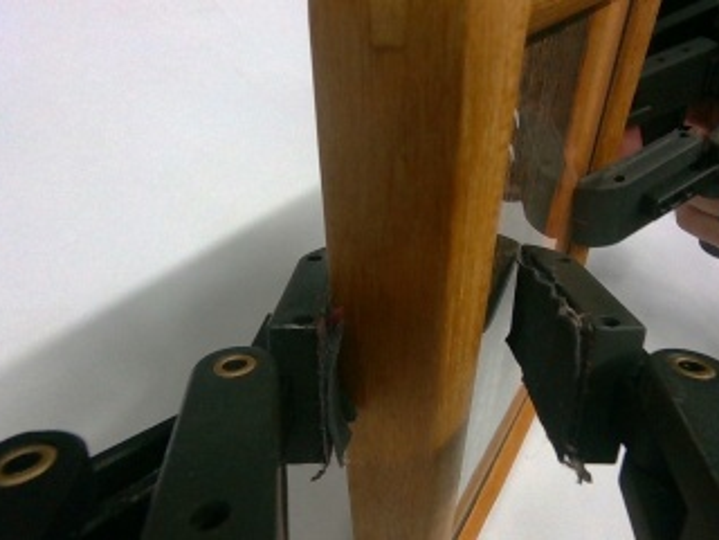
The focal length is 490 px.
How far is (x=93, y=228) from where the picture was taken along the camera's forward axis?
0.20m

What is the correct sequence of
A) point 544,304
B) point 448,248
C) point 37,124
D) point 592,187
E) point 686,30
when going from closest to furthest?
point 448,248 → point 544,304 → point 592,187 → point 686,30 → point 37,124

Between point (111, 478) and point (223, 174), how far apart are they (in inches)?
7.87

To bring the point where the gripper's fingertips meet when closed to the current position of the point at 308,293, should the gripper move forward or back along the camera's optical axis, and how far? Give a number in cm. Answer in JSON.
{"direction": "back", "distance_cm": 2.7}

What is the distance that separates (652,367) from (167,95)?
273 millimetres

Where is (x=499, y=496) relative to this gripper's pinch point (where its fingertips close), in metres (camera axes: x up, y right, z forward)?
(-0.079, 0.037, 0.070)

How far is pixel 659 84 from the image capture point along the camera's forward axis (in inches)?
6.60

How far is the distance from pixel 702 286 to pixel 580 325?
318mm

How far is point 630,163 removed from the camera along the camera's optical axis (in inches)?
5.60

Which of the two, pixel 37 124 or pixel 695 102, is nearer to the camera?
pixel 695 102

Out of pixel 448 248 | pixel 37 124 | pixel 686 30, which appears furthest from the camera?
pixel 37 124

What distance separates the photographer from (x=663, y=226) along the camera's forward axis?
0.36m

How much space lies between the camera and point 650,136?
7.19 inches

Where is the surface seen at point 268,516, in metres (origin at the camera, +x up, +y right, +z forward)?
(-0.024, -0.009, 0.049)

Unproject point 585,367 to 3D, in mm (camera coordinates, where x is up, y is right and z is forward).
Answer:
(-15, 34, 72)

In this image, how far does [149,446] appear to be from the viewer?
0.224 ft

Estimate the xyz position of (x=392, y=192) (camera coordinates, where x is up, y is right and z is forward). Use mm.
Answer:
(10, 4, 64)

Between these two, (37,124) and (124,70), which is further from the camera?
(124,70)

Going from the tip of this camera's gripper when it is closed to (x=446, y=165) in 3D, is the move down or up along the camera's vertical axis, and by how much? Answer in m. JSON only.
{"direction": "up", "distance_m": 0.020}

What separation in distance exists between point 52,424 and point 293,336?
4.79 inches

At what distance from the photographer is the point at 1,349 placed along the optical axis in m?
0.16

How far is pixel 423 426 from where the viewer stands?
0.257 ft

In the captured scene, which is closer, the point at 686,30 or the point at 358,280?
the point at 358,280

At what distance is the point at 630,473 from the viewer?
69 millimetres

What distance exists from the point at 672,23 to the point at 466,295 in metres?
0.17

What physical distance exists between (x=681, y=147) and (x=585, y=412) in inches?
4.18

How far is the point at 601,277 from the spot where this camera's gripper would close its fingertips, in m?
0.22
